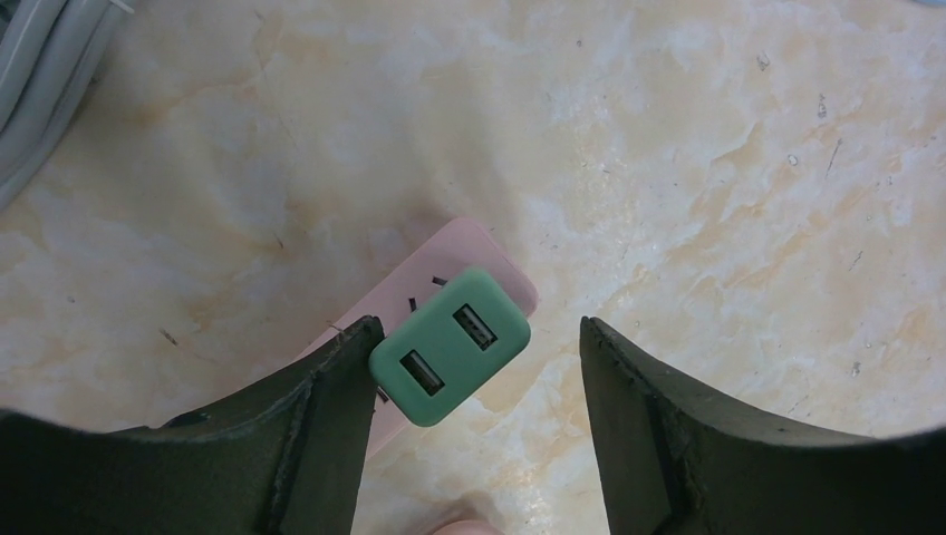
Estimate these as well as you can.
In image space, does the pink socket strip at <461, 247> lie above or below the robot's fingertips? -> above
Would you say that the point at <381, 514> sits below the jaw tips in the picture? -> yes
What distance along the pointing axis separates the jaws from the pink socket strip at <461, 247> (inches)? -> approximately 1.2 inches
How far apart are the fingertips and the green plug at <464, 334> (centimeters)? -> approximately 2.1 centimeters
